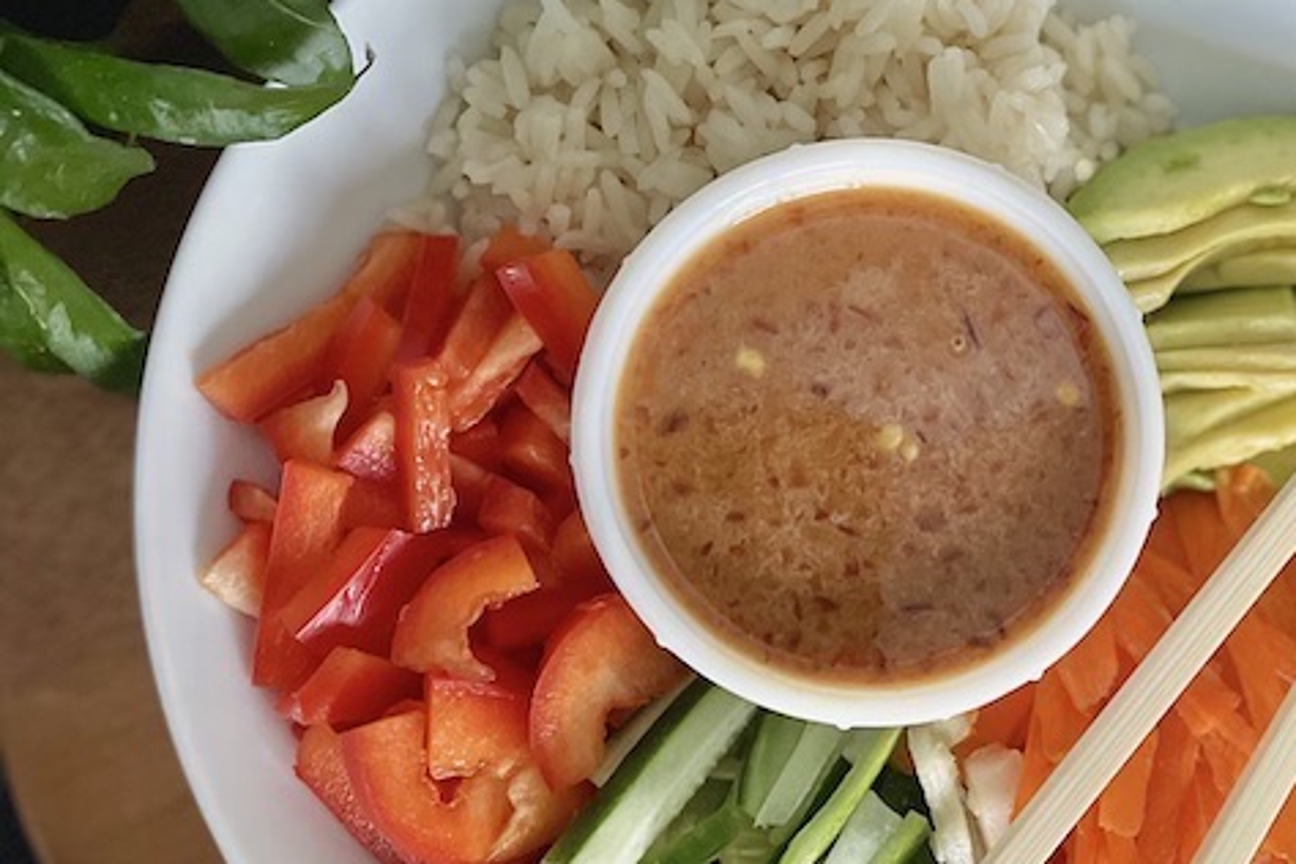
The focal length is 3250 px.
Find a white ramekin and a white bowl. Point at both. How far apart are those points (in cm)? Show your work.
White ramekin: at (829, 179), depth ≈ 42.2 cm
White bowl: at (1209, 58), depth ≈ 45.5 cm
Gap in the image plane ≈ 5.6 cm
Depth gap = 45.5 - 42.2 = 3.3 cm
Straight-line distance = sqrt(gap in the image plane^2 + depth gap^2) = sqrt(5.6^2 + 3.3^2) = 6.5 cm
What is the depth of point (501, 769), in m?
0.421
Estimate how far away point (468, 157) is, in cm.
44.1
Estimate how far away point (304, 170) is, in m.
0.434
